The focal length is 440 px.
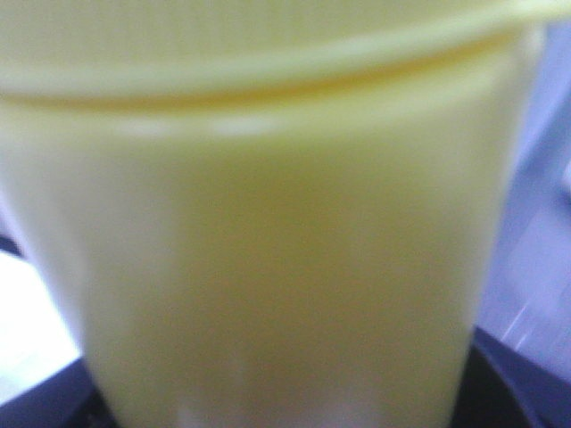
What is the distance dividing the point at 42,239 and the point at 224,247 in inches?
2.00

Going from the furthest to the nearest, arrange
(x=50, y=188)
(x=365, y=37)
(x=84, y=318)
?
(x=365, y=37) > (x=50, y=188) > (x=84, y=318)

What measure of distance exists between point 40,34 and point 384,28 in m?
0.105

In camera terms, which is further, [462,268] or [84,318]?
[462,268]

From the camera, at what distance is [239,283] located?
8.0cm

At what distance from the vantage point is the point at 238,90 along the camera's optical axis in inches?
4.61

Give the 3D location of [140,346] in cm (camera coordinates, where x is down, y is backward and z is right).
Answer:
(2.4, -7.3, -2.3)

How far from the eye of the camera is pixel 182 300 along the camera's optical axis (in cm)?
7.9

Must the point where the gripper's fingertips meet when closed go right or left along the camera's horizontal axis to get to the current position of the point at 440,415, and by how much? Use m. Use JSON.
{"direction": "right", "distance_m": 0.019}

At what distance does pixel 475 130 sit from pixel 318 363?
0.215m

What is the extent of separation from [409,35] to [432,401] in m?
0.134

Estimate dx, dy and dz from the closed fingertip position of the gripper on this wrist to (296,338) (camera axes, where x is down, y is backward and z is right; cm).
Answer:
(-0.8, 3.7, 0.0)

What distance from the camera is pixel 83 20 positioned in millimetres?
122

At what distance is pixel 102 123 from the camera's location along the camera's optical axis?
10.9 centimetres

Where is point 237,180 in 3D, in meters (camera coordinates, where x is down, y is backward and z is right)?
(-0.005, -0.092, -0.009)

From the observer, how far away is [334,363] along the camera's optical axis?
9.2 centimetres

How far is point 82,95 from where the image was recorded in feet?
0.380

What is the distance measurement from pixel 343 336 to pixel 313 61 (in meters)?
0.081

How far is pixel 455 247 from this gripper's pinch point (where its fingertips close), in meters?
0.073

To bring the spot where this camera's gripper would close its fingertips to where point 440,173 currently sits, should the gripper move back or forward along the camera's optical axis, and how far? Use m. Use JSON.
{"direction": "forward", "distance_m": 0.039}

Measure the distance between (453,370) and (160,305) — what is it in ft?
0.164

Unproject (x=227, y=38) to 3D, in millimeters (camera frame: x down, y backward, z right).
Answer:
(-47, -124, -15)

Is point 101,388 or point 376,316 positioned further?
point 376,316

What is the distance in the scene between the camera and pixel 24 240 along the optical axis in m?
0.110

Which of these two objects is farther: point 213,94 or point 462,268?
point 462,268

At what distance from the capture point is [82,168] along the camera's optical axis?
0.102 meters

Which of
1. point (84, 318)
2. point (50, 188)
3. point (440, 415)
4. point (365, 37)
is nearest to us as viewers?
point (440, 415)
